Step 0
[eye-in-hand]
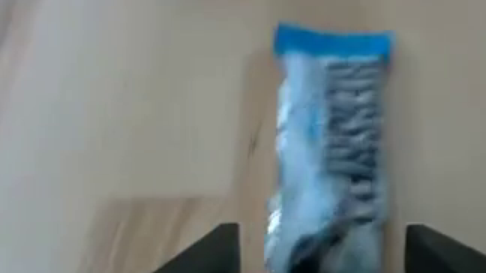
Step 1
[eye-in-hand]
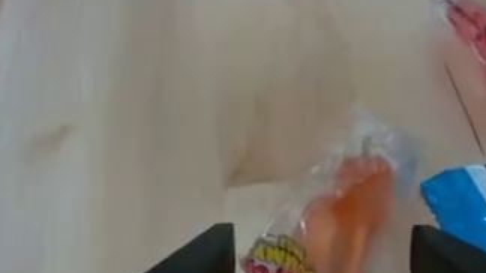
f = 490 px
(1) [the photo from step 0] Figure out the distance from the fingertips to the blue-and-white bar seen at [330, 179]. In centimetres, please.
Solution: ~1.6 cm
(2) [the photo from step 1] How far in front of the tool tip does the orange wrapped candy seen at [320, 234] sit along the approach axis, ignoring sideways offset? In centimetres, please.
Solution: ~1.0 cm
